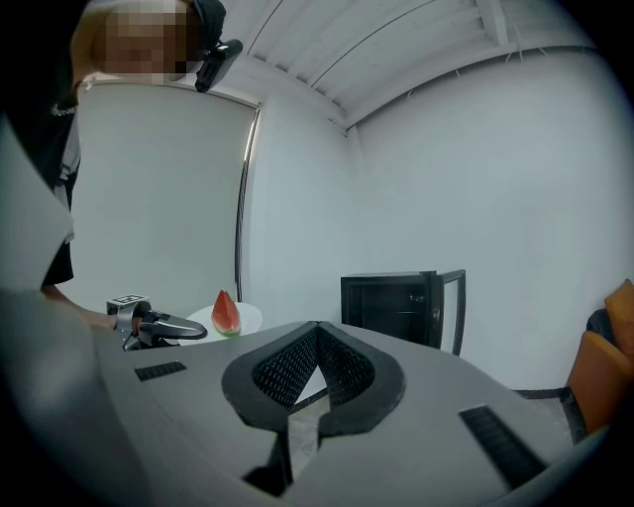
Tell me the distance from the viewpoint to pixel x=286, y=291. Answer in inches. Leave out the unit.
35.0
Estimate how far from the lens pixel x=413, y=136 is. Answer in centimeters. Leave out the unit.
100.3
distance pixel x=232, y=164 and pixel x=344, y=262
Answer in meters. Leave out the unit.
1.176
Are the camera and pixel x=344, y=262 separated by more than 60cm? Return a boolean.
true
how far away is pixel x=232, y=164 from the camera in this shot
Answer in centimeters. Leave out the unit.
94.2
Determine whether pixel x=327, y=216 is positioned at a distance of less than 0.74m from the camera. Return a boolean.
false
